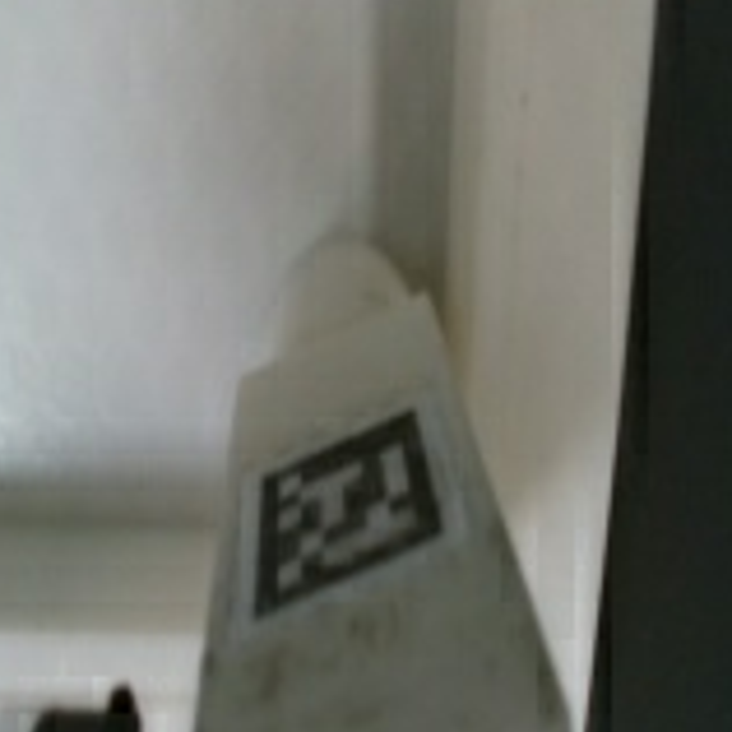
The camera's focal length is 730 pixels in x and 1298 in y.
In camera coordinates, the leg @ column 382, row 627 has a depth of three inches.
Seen from the camera, the spot at column 243, row 206 lies at a depth of six inches.
The depth gap between the spot at column 581, row 368 and the farther spot at column 641, row 303 is one inch.
The distance of the leg @ column 382, row 627 from the spot at column 243, row 206 is about three inches.
The spot at column 243, row 460 appears at a camera distance of four inches.
